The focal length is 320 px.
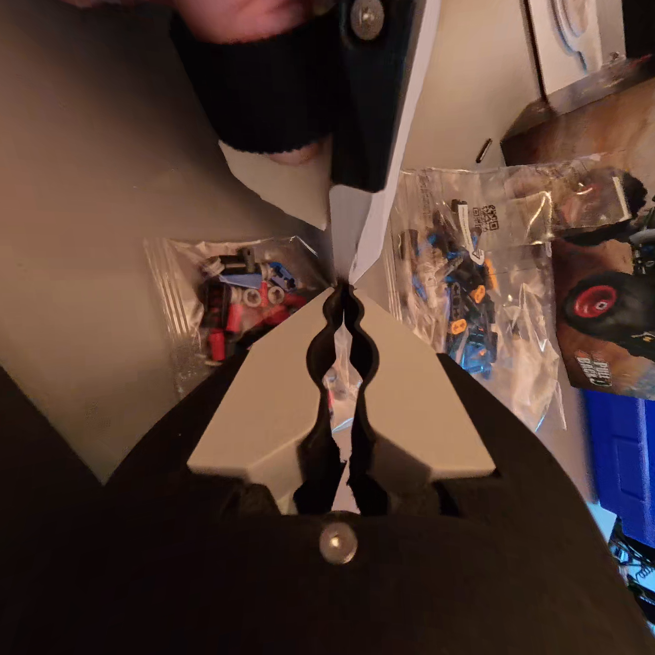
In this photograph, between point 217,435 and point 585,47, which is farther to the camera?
point 585,47

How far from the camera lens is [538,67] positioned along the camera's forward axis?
0.262 m

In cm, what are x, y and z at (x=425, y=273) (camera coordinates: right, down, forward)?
(5.8, -3.2, 18.6)

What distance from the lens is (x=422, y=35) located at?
6.5cm

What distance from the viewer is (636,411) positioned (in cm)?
30.9

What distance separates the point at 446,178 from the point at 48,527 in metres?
0.230

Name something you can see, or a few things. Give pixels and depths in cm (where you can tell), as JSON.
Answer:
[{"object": "small bag", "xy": [227, 293], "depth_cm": 12.4}, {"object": "desk", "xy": [469, 72], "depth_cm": 20.5}, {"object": "large bag", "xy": [473, 289], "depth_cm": 20.9}, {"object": "set box", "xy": [631, 226]}]

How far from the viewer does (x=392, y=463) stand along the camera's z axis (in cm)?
6.9

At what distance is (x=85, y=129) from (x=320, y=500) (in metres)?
0.164

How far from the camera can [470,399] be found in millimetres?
79

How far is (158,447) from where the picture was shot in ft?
0.229

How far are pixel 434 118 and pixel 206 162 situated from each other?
14.5cm

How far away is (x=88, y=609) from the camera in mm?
46

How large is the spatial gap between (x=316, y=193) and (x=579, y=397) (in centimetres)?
39.4

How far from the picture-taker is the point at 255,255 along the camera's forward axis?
5.10 inches

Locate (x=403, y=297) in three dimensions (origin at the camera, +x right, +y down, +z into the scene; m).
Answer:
(0.042, -0.017, 0.178)

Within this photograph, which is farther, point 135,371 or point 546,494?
point 135,371

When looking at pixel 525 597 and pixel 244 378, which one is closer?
pixel 525 597
